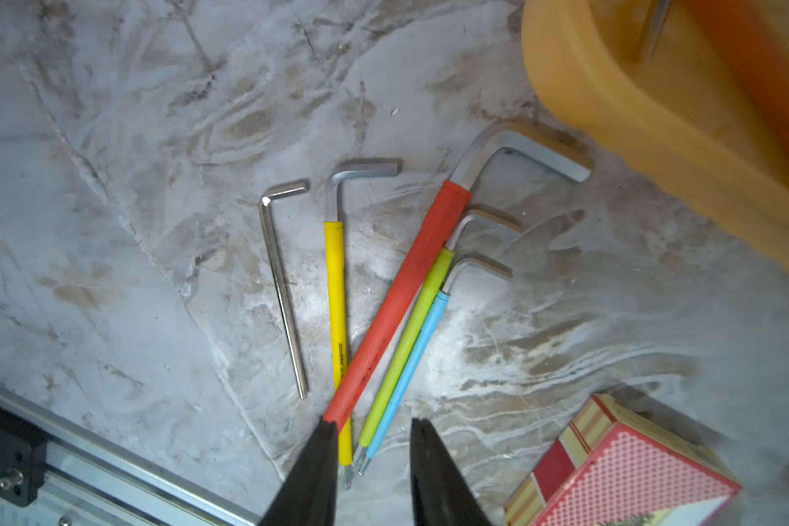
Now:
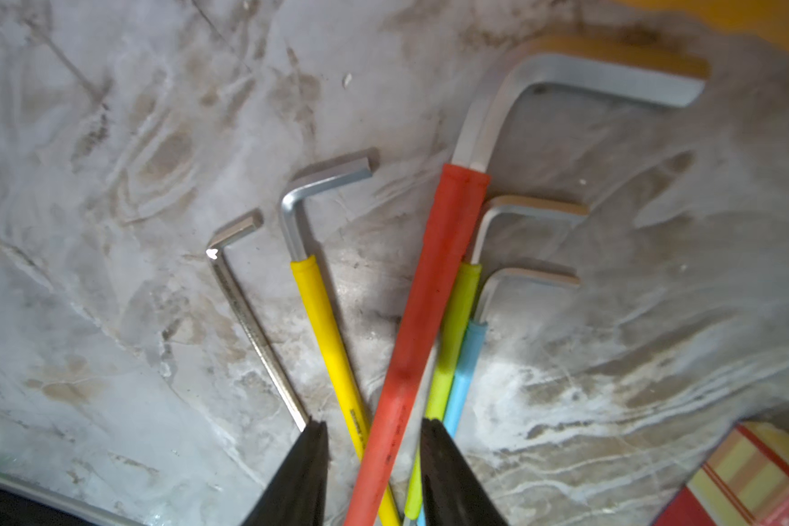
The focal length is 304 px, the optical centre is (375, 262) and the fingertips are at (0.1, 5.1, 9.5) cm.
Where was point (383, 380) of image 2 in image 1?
[367, 328]
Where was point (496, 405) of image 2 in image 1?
[444, 360]
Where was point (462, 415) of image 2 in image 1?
[418, 365]
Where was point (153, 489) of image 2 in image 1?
[131, 402]
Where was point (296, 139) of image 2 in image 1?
[350, 139]
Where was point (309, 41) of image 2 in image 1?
[376, 81]
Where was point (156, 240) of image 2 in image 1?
[218, 182]
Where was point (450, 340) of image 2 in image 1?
[423, 302]
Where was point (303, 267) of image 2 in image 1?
[334, 227]
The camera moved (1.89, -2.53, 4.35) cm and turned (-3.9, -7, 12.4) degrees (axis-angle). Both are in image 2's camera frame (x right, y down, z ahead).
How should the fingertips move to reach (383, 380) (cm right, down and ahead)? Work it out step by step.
In image 1: (367, 328)
Lens distortion: small
Corrected for the turn = (367, 328) rotated by (3.9, 7, -12.4) degrees = (416, 303)
Shift in y = 303 - 380 = -77 px
Pixels from centre = 303 - 262 = 41 px
Depth = (focal length × move down - pixels from centre × move ahead) / shift = (304 × (-2.53) - 41 × 4.35) / (-77) = (-769.12 - 178.35) / (-77) = -947.47 / (-77) = 12.3 cm
Right of the camera ≈ 0.3 cm
Down from the camera ≈ 4.5 cm
From the fingertips = (right, down, depth) - fingertips = (0.3, 4.5, 12.3) - (0.1, 5.1, 9.5) = (0.2, -0.6, 2.8) cm
Between the fingers? no
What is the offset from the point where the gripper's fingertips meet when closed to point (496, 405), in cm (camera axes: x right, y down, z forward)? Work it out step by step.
In image 1: (444, 360)
Lens distortion: small
Corrected for the turn = (444, 360) rotated by (3.9, 7, -12.4) degrees = (500, 320)
Shift in y = 320 - 405 = -85 px
Pixels from centre = 320 - 262 = 58 px
Depth = (focal length × move down - pixels from centre × move ahead) / shift = (304 × (-2.53) - 58 × 4.35) / (-85) = (-769.12 - 252.3) / (-85) = -1021.42 / (-85) = 12.0 cm
Right of the camera ≈ 4.8 cm
Down from the camera ≈ 5.3 cm
From the fingertips = (right, down, depth) - fingertips = (4.8, 5.3, 12.0) - (0.1, 5.1, 9.5) = (4.7, 0.2, 2.5) cm
Between the fingers? no
